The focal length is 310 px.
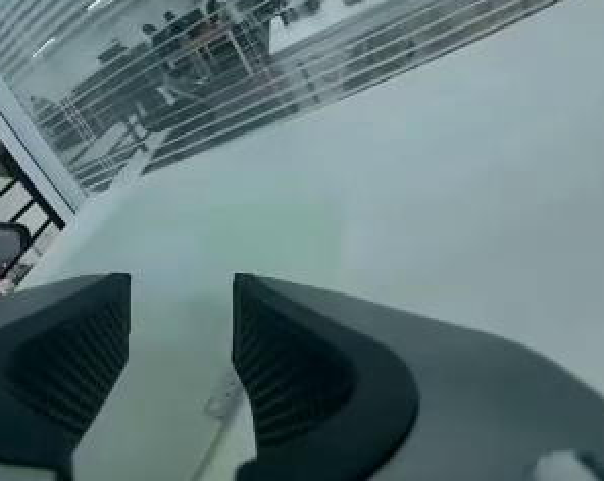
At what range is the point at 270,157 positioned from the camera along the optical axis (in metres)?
0.389

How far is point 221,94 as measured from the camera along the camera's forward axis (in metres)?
0.434

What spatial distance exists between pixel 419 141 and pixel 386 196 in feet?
0.252

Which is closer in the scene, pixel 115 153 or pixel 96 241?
pixel 96 241

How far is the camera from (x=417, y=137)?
1.004 feet

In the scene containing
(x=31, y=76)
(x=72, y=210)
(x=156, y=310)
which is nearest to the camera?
(x=156, y=310)

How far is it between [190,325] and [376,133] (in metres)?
0.263

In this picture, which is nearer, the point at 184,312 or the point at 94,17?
the point at 184,312

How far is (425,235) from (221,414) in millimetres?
168

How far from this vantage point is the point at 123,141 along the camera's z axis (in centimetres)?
48.4

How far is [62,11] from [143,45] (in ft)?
0.554

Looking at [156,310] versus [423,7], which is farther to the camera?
[423,7]

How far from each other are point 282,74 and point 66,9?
0.386 meters

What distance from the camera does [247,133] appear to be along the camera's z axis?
482 millimetres

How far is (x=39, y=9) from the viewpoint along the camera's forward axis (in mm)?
282

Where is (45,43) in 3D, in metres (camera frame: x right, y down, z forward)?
(-0.432, -0.324, 0.328)

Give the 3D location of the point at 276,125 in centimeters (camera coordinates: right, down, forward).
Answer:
(-3.1, -16.8, 44.4)

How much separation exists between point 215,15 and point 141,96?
7.60 inches

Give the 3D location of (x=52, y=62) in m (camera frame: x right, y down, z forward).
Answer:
(-0.431, -0.298, 0.355)

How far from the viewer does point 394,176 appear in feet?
0.923

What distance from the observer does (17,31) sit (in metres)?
0.297

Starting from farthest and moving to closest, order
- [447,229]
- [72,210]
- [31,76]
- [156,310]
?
[72,210] > [31,76] > [156,310] > [447,229]

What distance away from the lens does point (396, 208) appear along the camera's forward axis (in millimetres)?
256
